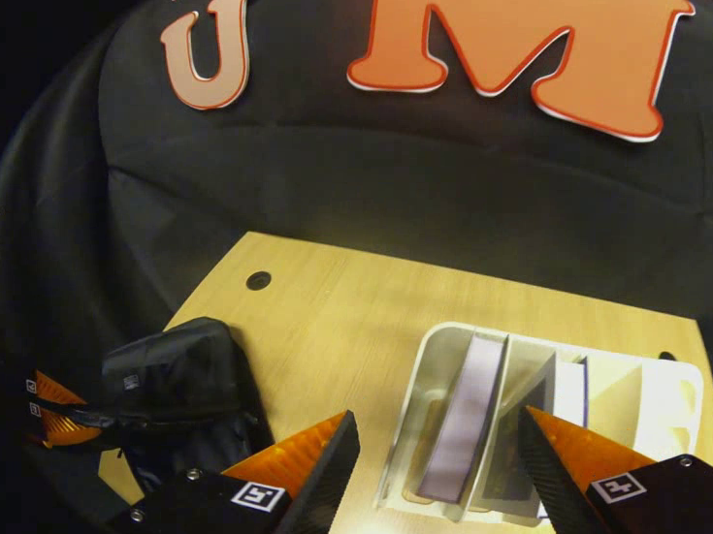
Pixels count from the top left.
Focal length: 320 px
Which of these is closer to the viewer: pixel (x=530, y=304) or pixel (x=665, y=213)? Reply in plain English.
That's pixel (x=665, y=213).
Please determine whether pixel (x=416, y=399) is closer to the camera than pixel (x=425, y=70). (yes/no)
no
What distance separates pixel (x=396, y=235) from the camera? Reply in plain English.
56.7cm.
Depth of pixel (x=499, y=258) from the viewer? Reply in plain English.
It's 50.1cm away.
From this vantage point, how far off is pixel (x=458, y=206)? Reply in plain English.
That's 44.4cm.
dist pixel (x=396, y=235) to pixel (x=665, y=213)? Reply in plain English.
Approximately 45.7cm.
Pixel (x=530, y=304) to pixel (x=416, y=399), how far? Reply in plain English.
That's roughly 29.4cm.
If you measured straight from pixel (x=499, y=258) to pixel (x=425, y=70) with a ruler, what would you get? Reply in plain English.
Around 37.3cm.
